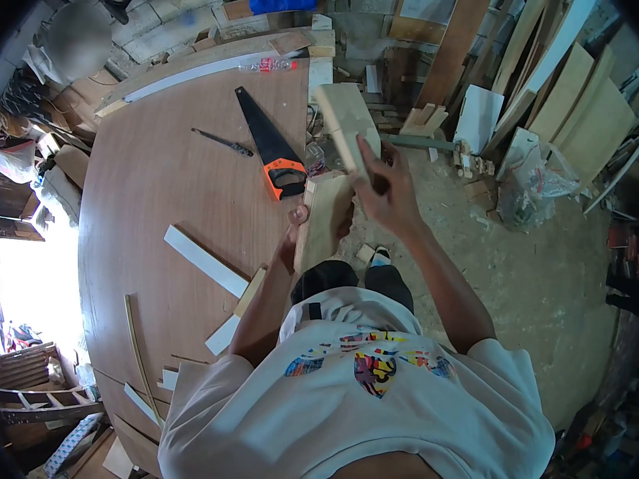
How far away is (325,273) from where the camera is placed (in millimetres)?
568

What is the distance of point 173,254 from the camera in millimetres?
759

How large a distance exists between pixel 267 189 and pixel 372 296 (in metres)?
0.454

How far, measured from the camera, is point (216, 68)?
776mm

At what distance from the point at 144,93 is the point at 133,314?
1054 millimetres

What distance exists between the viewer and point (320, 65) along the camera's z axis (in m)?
0.779

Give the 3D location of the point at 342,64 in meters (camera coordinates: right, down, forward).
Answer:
(0.151, -1.203, 1.372)

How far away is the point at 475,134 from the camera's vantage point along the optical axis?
1366 millimetres

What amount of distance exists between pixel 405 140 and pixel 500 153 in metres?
0.800

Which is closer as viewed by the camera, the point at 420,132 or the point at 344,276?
the point at 344,276

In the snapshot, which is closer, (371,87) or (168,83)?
(168,83)

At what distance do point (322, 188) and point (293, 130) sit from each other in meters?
0.554

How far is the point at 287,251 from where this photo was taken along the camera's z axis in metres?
0.411

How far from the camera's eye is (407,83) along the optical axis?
4.409 ft

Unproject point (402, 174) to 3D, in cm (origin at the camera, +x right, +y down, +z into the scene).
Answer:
(11.4, -9.1, 32.0)

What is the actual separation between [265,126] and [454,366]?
0.848 metres

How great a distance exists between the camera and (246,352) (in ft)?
1.211

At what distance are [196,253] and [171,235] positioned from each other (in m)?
0.130

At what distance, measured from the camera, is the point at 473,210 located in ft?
4.909

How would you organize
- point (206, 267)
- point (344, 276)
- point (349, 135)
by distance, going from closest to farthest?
point (349, 135), point (344, 276), point (206, 267)

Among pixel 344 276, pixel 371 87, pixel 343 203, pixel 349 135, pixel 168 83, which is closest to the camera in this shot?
pixel 349 135

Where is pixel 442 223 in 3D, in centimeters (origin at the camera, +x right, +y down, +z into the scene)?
(81.4, -11.0, 149.1)
